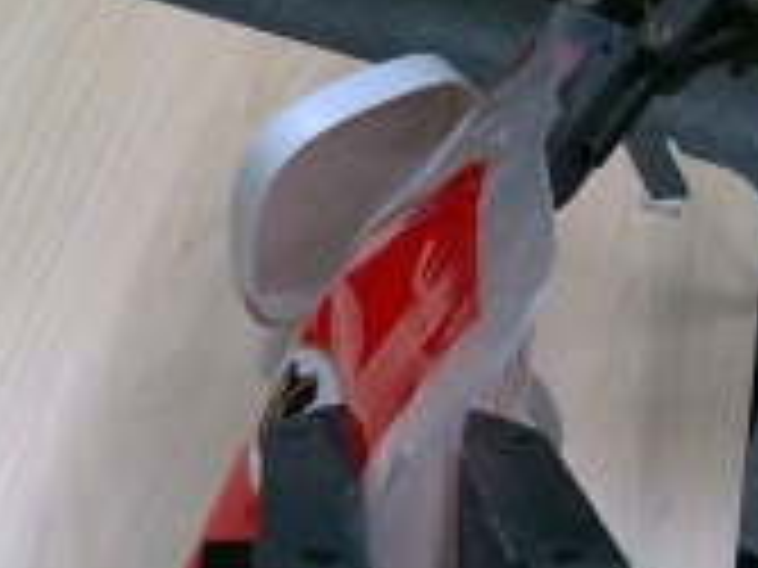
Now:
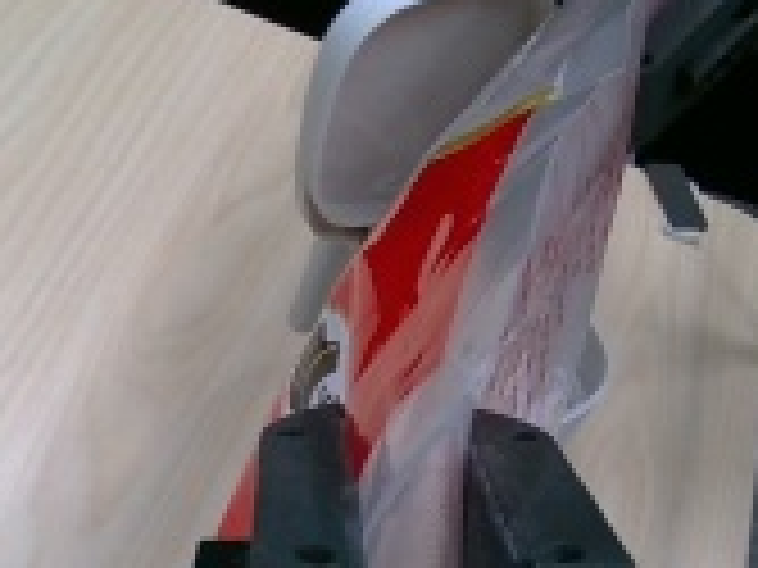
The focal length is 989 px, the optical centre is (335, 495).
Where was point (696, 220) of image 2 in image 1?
[677, 188]
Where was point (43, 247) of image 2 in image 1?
[11, 311]
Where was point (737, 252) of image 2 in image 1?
[722, 207]
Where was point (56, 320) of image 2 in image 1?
[33, 388]
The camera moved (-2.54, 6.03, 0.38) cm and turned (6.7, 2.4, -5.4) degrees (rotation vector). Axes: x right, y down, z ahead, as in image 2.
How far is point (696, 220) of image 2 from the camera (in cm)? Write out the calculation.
Same point in image 1: (677, 188)
Lens distortion: small
With the camera's turn undone = (677, 188) rotated by (-6.7, -2.4, 5.4) degrees = (644, 344)
Parallax in y = 344 - 220 = 124 px
Pixels from centre = 344 - 495 = -151 px
Depth = (focal length · move down - pixels from centre · move ahead) / parallax = (989 · 6.03 - (-151) · 0.38) / 124 = (5963.67 - (-57.38)) / 124 = 6021.05 / 124 = 48.6 cm
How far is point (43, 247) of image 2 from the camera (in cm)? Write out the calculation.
Same point in image 1: (11, 311)
Lens distortion: small
With the camera's turn undone = (11, 311) rotated by (-6.7, -2.4, 5.4) degrees = (-16, 395)
Parallax in y = 395 - 247 = 148 px
Pixels from centre = 395 - 495 = -100 px
Depth = (focal length · move down - pixels from centre · move ahead) / parallax = (989 · 6.03 - (-100) · 0.38) / 148 = (5963.67 - (-38)) / 148 = 6001.67 / 148 = 40.6 cm
